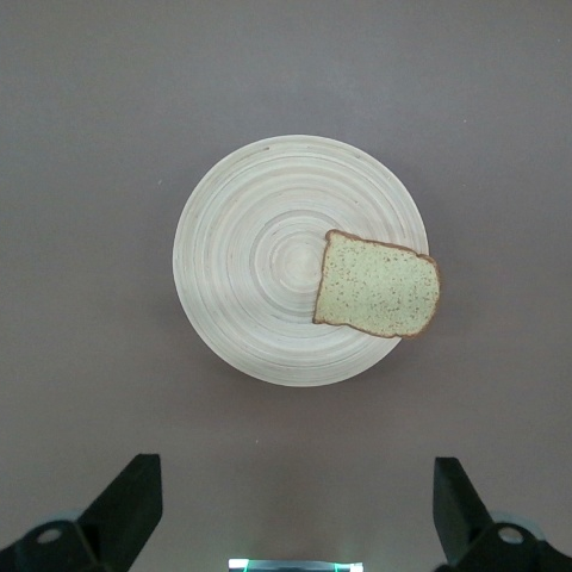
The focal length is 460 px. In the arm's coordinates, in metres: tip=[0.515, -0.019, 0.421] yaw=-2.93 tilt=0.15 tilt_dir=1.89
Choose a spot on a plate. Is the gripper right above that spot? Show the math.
Plate: pixel (257, 217)
Where the gripper would land: (314, 262)
Error right in the picture ~ -0.066 m
Error up in the picture ~ 0.057 m
Picture right, in the arm's axes = (cos(yaw), sin(yaw)) = (cos(-2.93), sin(-2.93)) = (-0.978, -0.210)
Picture up, in the arm's axes = (-sin(yaw), cos(yaw)) = (0.210, -0.978)
Move = error right * picture right + error up * picture up = -0.066 * (-0.978, -0.210) + 0.057 * (0.210, -0.978) = (0.077, -0.042) m
Target = tip + move = (0.515, -0.019) + (0.077, -0.042) = (0.592, -0.061) m
Length of the move = sqrt(0.077**2 + (-0.042)**2) = 0.088 m
Lined up (within 0.02 m)? 0.088 >= 0.02, so no
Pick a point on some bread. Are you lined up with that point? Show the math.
Bread: pixel (379, 286)
Where the gripper would land: (314, 262)
Error right in the picture ~ 0.076 m
Error up in the picture ~ -0.023 m
Picture right, in the arm's axes = (cos(yaw), sin(yaw)) = (cos(-2.93), sin(-2.93)) = (-0.978, -0.210)
Picture up, in the arm's axes = (-sin(yaw), cos(yaw)) = (0.210, -0.978)
Move = error right * picture right + error up * picture up = 0.076 * (-0.978, -0.210) + (-0.023) * (0.210, -0.978) = (-0.079, 0.007) m
Target = tip + move = (0.515, -0.019) + (-0.079, 0.007) = (0.436, -0.012) m
Length of the move = sqrt((-0.079)**2 + 0.007**2) = 0.079 m
Lined up (within 0.02 m)? 0.079 >= 0.02, so no
